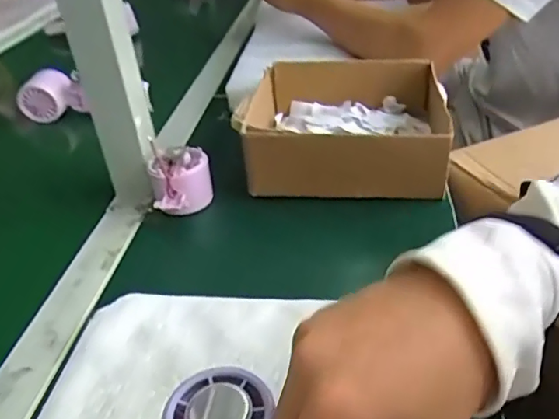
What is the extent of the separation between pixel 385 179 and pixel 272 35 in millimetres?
494

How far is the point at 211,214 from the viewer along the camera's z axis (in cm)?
55.1

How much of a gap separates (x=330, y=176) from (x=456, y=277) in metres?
0.300

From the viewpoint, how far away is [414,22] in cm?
74.9

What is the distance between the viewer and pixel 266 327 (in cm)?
39.8

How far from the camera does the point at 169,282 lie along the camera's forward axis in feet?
1.791

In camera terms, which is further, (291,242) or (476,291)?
(291,242)

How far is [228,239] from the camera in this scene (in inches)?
21.80

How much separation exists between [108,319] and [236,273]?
0.526 ft

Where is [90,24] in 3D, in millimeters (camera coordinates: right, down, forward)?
(-157, -156, 478)

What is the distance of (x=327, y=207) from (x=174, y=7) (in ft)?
2.970

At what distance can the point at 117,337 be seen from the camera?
0.406 meters

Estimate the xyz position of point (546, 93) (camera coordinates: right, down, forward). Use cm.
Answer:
(43.7, -19.0, 85.6)

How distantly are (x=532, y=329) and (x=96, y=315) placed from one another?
31.4 centimetres

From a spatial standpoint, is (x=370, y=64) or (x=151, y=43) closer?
(x=370, y=64)

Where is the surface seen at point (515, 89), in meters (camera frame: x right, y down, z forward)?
(0.384, -0.195, 0.857)

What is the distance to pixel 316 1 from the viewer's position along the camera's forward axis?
32.17 inches

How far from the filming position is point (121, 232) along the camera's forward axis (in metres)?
0.529

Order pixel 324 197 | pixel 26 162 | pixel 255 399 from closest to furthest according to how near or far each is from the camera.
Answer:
pixel 255 399 < pixel 324 197 < pixel 26 162

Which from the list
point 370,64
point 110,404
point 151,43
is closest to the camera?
point 110,404

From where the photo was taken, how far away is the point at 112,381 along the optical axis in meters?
0.379

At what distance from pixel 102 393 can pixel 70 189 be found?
90.2 cm

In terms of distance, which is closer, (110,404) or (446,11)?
(110,404)
